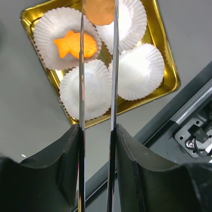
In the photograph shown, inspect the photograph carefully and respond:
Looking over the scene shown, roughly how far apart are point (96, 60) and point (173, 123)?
0.610ft

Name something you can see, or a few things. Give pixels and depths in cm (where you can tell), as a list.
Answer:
- round orange cookie [101, 11]
- orange fish-shaped cookie [75, 43]: 24.2 cm

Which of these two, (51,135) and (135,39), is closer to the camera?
(135,39)

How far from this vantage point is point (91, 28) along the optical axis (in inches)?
9.69

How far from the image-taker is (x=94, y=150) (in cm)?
30.9

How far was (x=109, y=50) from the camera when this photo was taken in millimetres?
253

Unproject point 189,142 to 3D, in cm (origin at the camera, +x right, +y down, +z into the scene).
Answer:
(15.4, 6.8, 32.6)

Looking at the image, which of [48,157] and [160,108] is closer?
[48,157]

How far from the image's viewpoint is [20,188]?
43 mm

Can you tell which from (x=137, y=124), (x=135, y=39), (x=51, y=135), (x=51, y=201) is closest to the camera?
(x=51, y=201)

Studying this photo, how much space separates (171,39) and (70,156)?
272mm

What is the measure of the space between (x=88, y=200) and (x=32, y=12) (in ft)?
1.099

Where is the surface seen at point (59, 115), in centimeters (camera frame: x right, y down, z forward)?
(-7.7, 1.7, 28.4)

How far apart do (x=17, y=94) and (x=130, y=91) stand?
179 millimetres

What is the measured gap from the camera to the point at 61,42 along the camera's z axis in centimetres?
24.5

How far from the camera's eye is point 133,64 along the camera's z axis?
0.885 feet

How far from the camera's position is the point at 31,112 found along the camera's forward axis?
0.903 feet

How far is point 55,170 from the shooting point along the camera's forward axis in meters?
0.065
